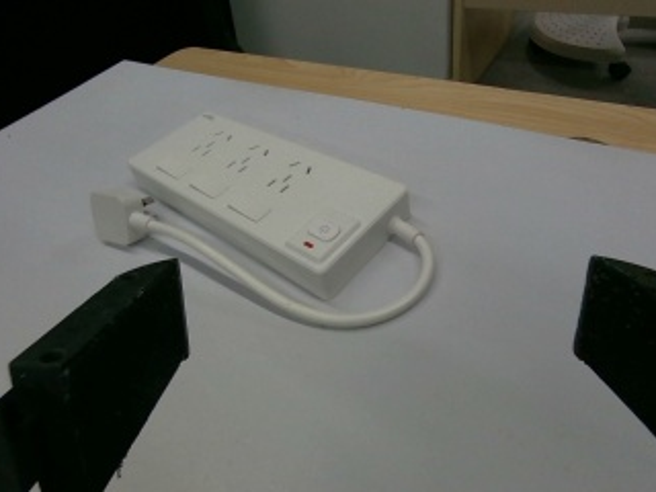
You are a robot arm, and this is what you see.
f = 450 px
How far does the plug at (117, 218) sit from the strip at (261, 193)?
~10.0 cm

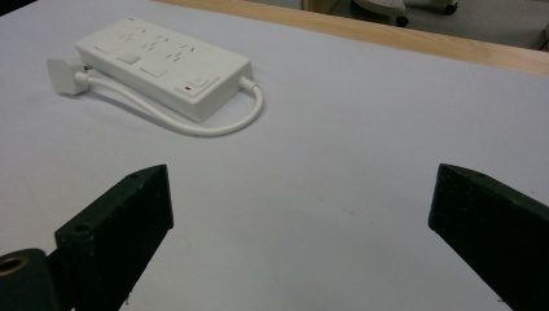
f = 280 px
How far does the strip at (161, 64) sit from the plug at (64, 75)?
~10.4 cm

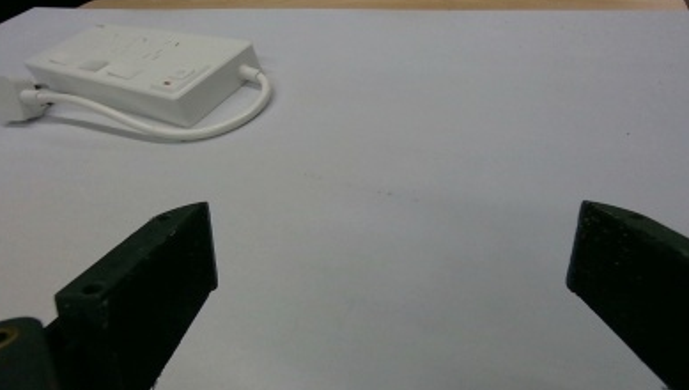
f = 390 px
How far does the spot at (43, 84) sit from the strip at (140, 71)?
~14.0 cm

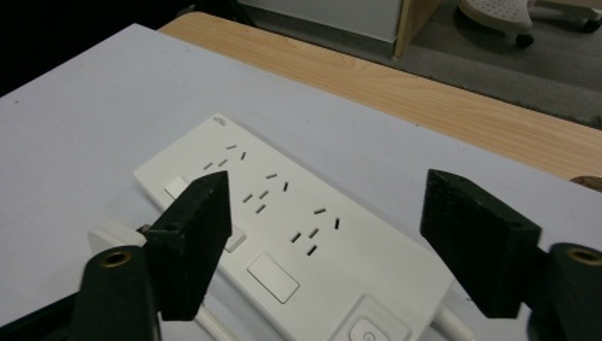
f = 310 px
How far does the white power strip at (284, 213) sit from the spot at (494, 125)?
~22.9 cm

